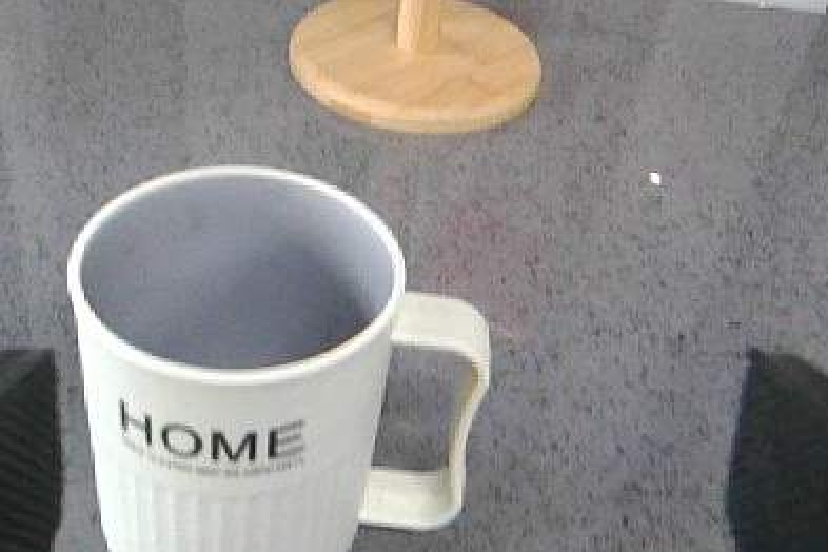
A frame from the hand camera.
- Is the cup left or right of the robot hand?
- It's left for the cup.
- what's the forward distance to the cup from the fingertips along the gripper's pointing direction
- 3.9 inches from the fingertips.
